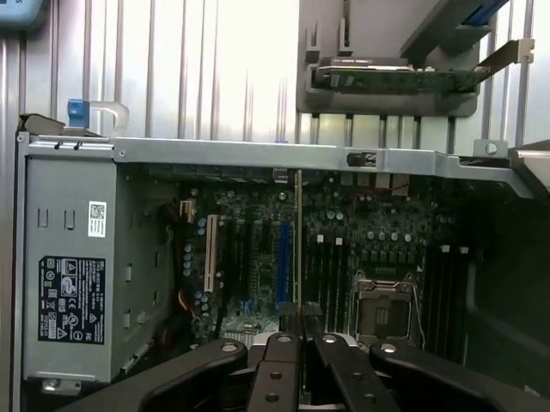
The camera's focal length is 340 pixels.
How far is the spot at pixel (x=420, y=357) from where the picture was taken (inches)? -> 3.7 inches
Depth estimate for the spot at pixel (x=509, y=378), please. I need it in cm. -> 30.4 centimetres
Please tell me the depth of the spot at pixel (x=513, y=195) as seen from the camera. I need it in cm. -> 25.1 centimetres
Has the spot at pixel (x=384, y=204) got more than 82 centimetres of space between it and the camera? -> nope
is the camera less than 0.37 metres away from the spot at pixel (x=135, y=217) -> yep
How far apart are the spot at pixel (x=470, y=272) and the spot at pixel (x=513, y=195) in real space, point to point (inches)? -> 6.1 inches
